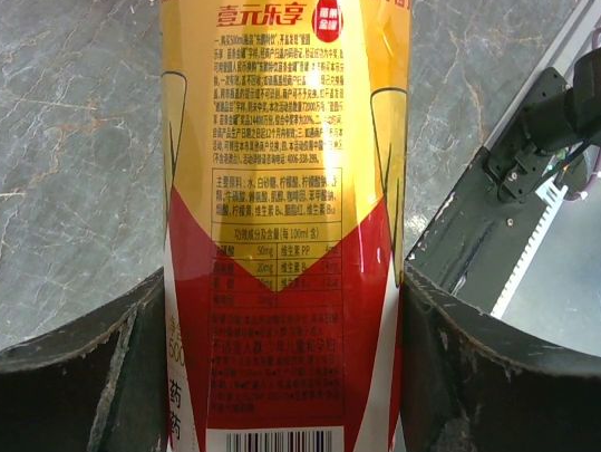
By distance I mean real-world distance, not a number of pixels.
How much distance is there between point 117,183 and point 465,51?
17.01 inches

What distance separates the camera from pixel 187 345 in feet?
0.334

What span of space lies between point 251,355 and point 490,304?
1.447ft

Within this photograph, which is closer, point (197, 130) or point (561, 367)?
point (561, 367)

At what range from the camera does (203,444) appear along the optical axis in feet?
0.330

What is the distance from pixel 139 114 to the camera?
37.3 cm

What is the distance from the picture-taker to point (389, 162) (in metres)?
0.102

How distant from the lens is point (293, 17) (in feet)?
0.294

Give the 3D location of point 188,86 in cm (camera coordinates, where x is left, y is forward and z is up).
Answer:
(2.5, 9.6, 3.1)

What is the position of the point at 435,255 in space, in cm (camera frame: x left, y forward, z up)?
(-14.2, 46.3, -3.0)

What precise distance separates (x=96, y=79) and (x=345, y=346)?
0.356 metres

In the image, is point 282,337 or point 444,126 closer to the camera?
point 282,337

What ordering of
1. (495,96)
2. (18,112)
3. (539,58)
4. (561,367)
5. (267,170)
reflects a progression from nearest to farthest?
(561,367) → (267,170) → (18,112) → (495,96) → (539,58)

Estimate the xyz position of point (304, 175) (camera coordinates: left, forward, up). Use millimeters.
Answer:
(-1, 95, 11)

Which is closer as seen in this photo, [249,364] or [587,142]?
[249,364]

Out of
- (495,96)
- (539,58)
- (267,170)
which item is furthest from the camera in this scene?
(539,58)

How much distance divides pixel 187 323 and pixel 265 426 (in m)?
0.029

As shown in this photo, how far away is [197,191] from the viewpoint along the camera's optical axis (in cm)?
9.8

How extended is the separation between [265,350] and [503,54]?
0.584 metres

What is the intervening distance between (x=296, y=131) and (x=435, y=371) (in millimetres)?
61

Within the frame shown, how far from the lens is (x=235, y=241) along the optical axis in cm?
9.6

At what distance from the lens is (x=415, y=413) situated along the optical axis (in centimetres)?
11.3

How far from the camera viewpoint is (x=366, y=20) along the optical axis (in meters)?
0.094
